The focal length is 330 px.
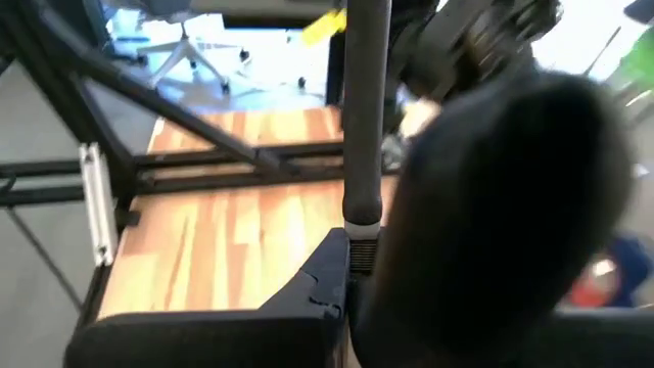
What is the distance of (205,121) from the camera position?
1.376 feet

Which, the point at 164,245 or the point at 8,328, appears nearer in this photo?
the point at 164,245

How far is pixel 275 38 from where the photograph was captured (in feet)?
7.586

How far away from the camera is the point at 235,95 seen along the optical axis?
1.875 meters

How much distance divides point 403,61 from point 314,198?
29.3 centimetres

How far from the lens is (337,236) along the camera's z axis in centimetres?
9.7

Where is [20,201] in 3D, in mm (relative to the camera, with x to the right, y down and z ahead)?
(-443, 24, 462)

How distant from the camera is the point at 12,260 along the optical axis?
3.851 ft

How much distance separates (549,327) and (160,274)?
46.1cm

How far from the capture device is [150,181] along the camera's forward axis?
47.8cm

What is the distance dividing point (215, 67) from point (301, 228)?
179.6 cm

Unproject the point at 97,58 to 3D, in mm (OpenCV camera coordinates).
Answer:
(-243, -130, 335)

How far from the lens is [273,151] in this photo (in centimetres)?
52.9

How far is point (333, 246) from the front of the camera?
0.088 m

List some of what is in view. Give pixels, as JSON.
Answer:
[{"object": "dark cylindrical handle", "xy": [366, 112]}]

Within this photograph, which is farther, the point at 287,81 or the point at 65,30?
the point at 287,81

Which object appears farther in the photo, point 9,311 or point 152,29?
point 152,29

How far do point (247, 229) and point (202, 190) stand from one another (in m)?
0.102
